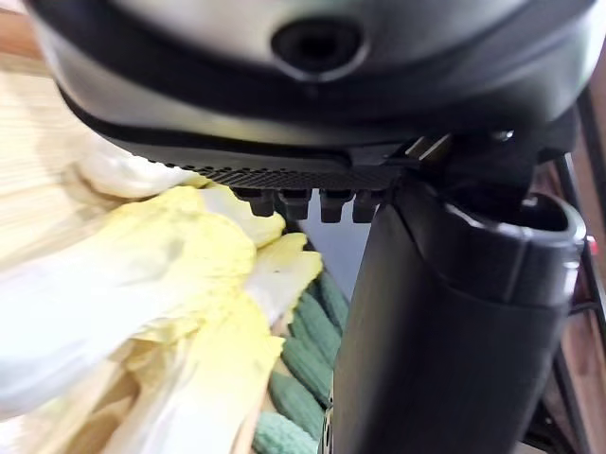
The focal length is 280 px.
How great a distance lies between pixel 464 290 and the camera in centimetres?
4.7

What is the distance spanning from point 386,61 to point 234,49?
0.021m

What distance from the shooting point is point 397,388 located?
0.186ft

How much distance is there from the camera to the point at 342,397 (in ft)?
0.265

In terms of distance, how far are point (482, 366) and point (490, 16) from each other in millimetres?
53

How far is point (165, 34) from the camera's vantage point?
3.8 centimetres

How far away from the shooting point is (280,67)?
0.042 metres

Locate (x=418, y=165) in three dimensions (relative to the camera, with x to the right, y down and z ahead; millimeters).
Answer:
(22, -17, 61)

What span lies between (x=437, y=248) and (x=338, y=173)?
0.033 meters

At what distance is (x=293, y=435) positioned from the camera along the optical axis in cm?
34.2

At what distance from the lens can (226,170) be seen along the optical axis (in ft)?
0.240

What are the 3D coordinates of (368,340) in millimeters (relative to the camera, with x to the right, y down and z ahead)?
(12, 23, 65)

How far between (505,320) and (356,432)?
4.5cm

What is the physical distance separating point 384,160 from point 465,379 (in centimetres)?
4.5

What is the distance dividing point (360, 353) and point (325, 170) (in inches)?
1.79

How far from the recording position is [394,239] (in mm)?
60

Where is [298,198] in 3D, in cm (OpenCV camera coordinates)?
(-0.7, -1.9, 12.1)

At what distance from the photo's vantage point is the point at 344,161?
0.062 m
